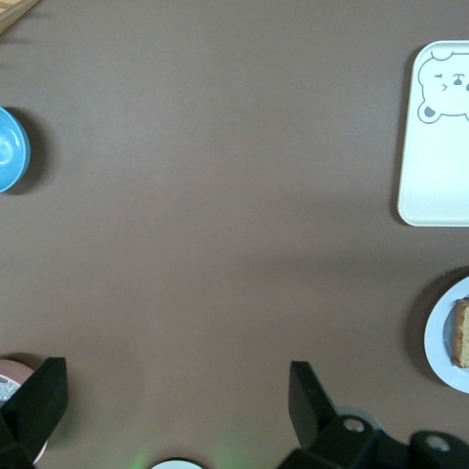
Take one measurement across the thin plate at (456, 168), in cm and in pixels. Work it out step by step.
Physical size ≈ 26.7 cm
Edges: (454, 41), (454, 225)
Apparent size = 225 − 41 = 184 px
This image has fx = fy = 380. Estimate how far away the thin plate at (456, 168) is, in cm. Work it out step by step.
Depth = focal length × physical size ÷ apparent size = 380 × 26.7 ÷ 184 = 55.1 cm
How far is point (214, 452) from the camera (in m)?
0.688
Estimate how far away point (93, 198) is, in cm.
60.0
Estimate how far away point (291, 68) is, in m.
0.551
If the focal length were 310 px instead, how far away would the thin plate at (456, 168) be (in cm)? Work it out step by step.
Depth = focal length × physical size ÷ apparent size = 310 × 26.7 ÷ 184 = 45.0 cm
